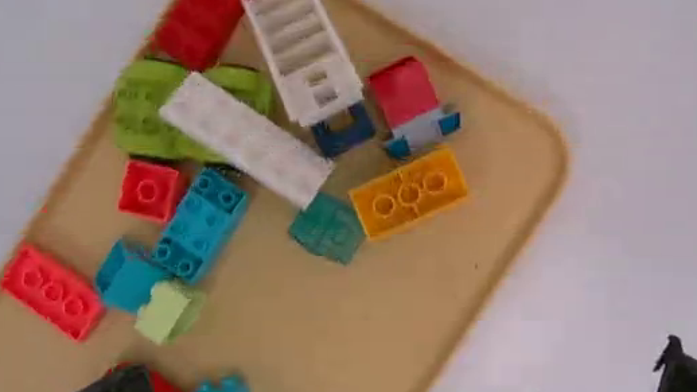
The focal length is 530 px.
After turning this image a quarter turn clockwise, is the yellow plastic brick at pixel (428, 185) above or below the red block at pixel (61, 298)?

Below

Turning the photo upside down by spinning it 180 degrees, on which side would the red block at pixel (61, 298) appear, left or right?

Right

Which is safer from a crop that removes the bottom part of the photo, the yellow plastic brick at pixel (428, 185) or the red block at pixel (61, 298)?

The yellow plastic brick

